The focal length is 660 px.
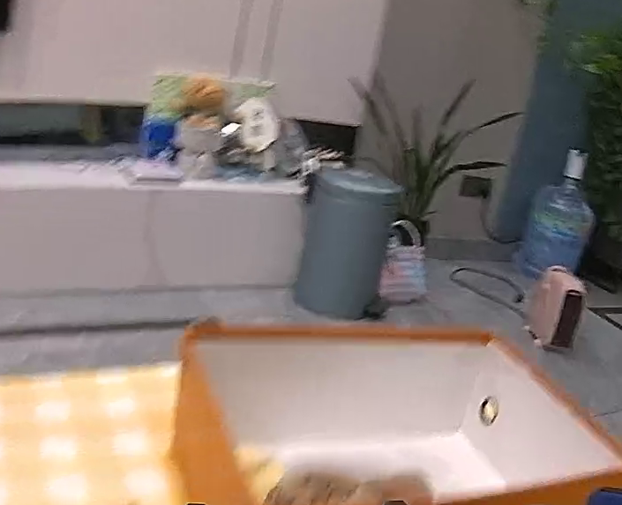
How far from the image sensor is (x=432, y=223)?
99.32 inches

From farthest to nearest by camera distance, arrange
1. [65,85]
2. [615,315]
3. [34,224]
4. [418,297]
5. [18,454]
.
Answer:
[615,315]
[418,297]
[65,85]
[34,224]
[18,454]

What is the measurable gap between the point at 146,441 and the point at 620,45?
8.671 ft

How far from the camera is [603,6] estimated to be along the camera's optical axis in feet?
8.144

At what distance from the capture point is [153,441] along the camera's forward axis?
52.2cm

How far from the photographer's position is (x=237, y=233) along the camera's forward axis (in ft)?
6.143

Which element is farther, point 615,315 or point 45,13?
point 615,315

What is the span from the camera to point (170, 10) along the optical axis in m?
1.792

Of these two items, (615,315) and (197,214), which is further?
(615,315)

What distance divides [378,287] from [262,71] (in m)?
0.753

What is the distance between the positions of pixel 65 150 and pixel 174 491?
1.560 m

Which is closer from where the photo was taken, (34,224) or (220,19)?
(34,224)

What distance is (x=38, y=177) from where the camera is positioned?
5.315ft

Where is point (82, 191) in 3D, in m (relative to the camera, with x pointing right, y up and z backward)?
(-0.582, 0.169, -1.621)

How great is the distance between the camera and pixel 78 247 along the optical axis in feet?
5.456

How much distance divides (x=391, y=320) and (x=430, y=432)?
4.308 ft

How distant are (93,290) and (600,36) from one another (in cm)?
213.1

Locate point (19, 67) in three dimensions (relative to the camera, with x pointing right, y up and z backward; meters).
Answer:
(-0.792, 0.539, -1.654)

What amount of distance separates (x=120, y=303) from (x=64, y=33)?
77.5 centimetres

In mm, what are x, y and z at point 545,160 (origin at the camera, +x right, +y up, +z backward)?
(977, 408, -2633)

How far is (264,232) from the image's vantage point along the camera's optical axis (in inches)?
75.17

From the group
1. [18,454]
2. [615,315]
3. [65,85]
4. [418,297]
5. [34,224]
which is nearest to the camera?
[18,454]

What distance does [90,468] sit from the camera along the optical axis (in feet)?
1.551
